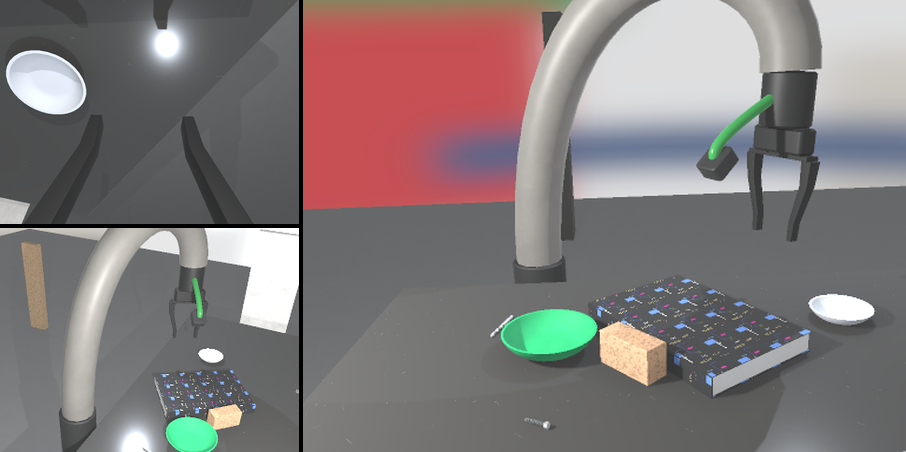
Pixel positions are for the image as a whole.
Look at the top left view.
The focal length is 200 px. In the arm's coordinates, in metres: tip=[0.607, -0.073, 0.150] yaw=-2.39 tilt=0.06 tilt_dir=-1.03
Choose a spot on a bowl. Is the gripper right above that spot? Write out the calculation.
Bowl: at (45, 82)
Where the gripper would land: (142, 61)
Gap right in the picture ≈ -0.109 m
Gap up in the picture ≈ -0.027 m
Picture right, in the arm's axes = (cos(yaw), sin(yaw)) = (cos(-2.39), sin(-2.39)) = (-0.731, -0.683)
Picture up, in the arm's axes = (-sin(yaw), cos(yaw)) = (0.683, -0.731)
Move = gap right × picture right + gap up × picture up = -0.109 × (-0.731, -0.683) + (-0.027) × (0.683, -0.731) = (0.061, 0.094) m
Goal = tip + move = (0.607, -0.073) + (0.061, 0.094) = (0.668, 0.021) m
Length of the move = √(0.061² + 0.094²) = 0.112 m
Lined up (within 0.02 m)? 0.112 ≥ 0.02, so no
